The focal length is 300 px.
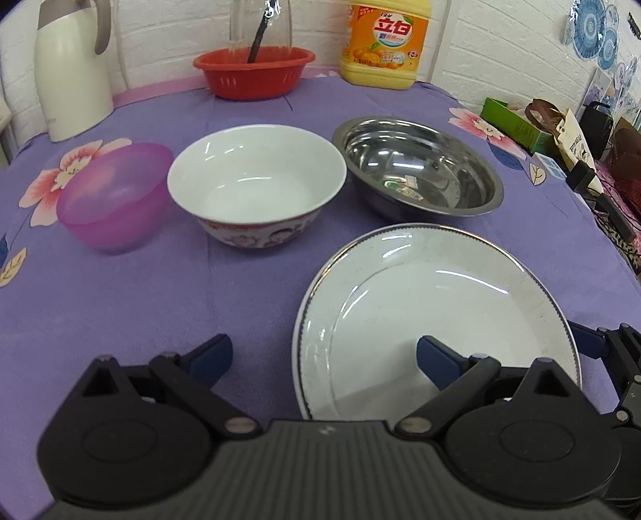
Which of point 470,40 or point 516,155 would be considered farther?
point 470,40

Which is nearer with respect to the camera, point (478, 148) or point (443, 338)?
point (443, 338)

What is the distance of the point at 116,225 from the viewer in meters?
0.152

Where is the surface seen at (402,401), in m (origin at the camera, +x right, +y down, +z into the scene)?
(0.038, 0.070, 0.140)

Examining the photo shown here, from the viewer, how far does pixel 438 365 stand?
11.7 cm

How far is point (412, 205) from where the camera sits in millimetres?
179

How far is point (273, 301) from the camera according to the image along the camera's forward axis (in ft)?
0.568

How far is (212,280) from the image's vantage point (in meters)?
0.177

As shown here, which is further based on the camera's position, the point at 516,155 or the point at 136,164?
the point at 516,155

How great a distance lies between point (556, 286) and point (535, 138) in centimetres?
58.3

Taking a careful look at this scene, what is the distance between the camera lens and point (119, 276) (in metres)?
0.167

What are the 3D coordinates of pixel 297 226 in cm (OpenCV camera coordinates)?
(-1.9, -2.2, 16.8)

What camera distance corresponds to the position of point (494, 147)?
1.114ft

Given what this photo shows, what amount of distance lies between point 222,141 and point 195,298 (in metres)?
0.115

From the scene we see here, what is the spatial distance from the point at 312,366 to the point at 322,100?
38.1 cm

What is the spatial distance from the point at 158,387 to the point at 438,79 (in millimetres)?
777

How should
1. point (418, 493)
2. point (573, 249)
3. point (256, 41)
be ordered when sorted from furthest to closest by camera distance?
point (256, 41) → point (573, 249) → point (418, 493)

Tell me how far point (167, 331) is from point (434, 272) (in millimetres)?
167

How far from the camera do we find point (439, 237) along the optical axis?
0.184 m

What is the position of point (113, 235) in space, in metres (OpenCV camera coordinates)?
(-0.141, -0.020, 0.157)

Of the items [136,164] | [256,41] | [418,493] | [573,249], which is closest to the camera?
[418,493]

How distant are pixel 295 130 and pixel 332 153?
0.041 meters

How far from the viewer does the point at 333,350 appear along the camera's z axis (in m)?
0.145
